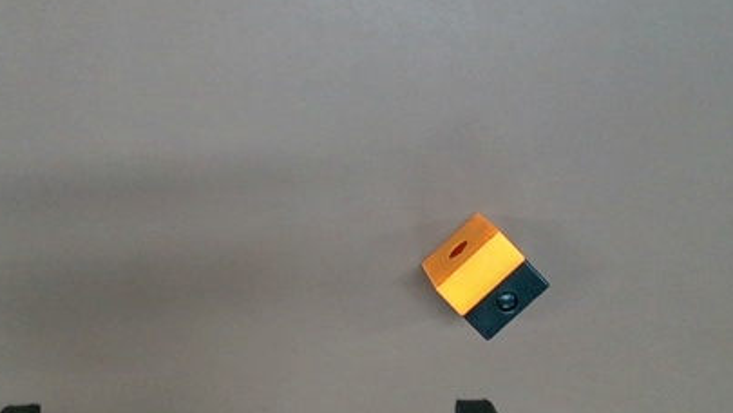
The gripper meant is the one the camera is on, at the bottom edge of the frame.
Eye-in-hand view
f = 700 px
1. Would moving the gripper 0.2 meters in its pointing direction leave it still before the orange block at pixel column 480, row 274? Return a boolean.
True
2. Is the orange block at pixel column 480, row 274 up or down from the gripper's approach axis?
Down
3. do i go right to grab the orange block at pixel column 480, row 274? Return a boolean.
True
